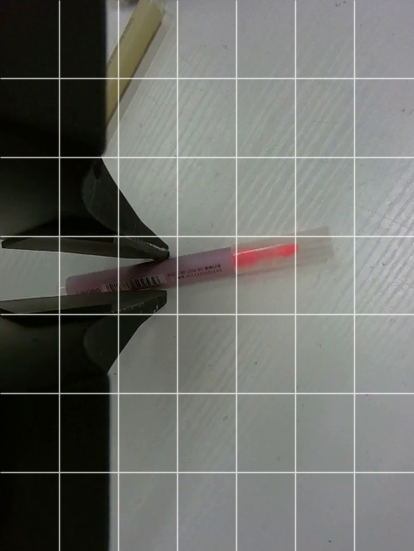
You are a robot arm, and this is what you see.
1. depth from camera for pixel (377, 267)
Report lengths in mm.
130 mm
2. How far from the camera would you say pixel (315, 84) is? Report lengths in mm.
138 mm
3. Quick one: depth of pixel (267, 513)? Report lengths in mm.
134 mm
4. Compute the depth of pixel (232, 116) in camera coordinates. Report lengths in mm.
146 mm
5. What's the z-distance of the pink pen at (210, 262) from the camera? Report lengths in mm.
139 mm
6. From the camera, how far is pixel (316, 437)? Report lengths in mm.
132 mm
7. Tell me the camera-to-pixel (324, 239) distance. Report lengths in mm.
135 mm
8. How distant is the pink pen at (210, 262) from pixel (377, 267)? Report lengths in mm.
65 mm
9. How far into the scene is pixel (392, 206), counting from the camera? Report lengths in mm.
130 mm
